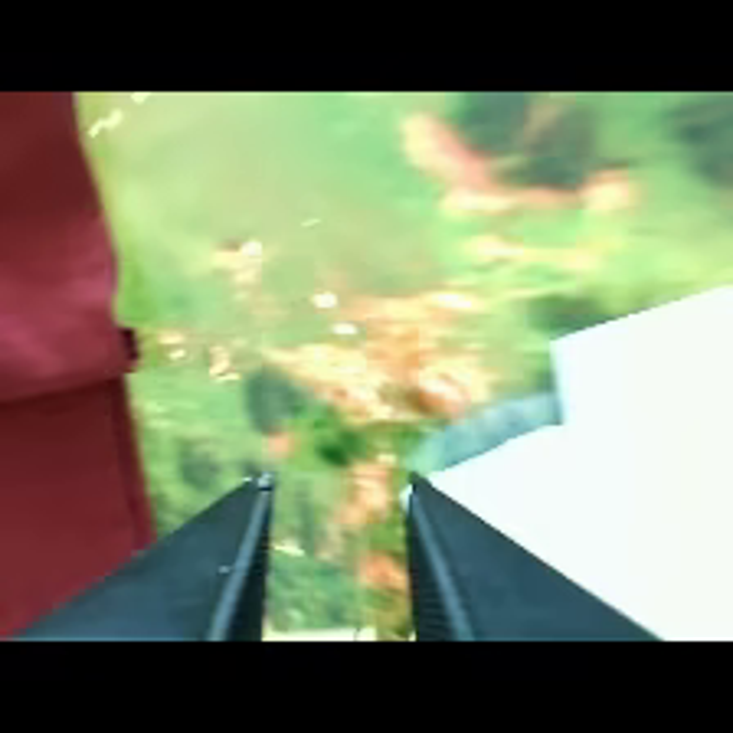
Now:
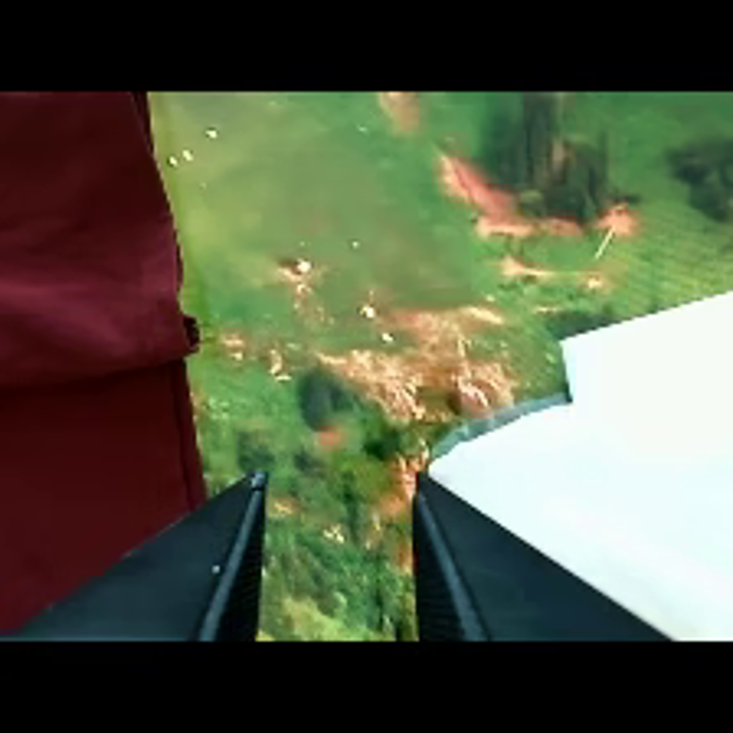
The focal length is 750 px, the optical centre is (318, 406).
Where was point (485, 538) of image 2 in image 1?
on the gripper
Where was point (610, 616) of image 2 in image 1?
on the gripper
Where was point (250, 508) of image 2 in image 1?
on the gripper
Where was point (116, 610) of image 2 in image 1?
on the gripper
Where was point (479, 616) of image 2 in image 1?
on the gripper
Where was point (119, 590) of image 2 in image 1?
on the gripper
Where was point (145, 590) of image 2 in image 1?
on the gripper
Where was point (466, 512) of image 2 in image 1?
on the gripper
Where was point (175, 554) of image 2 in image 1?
on the gripper
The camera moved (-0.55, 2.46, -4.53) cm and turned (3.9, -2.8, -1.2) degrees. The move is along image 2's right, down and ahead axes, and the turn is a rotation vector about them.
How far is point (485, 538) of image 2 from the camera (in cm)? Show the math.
In image 1: it moves with the camera, so can't triangulate
Estimated depth ~ 12.9 cm
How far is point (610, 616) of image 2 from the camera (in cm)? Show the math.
In image 1: it moves with the camera, so can't triangulate
Estimated depth ~ 10.3 cm
